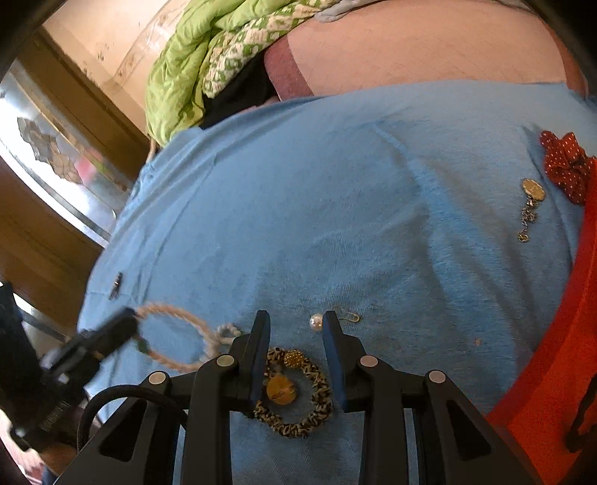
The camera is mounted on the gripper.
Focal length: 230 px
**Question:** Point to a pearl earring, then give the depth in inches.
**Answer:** 316,322, 5.8 in

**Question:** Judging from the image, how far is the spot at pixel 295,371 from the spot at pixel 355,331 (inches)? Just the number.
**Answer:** 1.9

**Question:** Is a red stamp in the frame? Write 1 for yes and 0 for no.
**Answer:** 0

